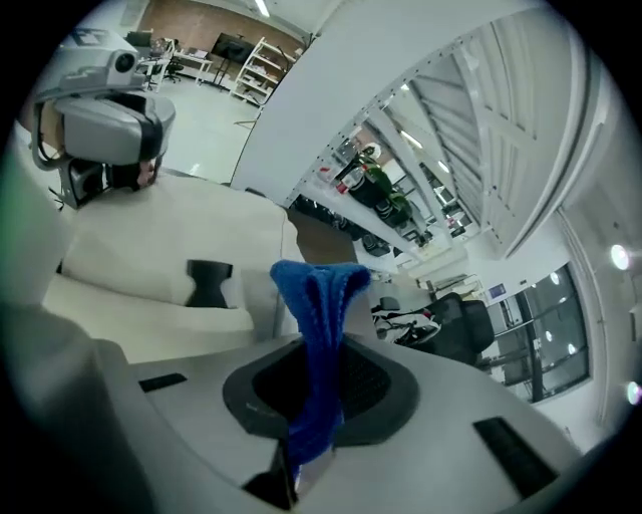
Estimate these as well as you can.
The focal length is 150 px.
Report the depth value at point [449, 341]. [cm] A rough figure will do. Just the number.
74
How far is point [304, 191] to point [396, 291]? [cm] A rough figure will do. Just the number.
268
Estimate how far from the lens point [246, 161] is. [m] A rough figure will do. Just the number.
0.40
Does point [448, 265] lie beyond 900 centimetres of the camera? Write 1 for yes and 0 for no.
0
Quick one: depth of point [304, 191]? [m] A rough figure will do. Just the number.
0.65
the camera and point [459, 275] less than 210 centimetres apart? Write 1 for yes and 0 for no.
0
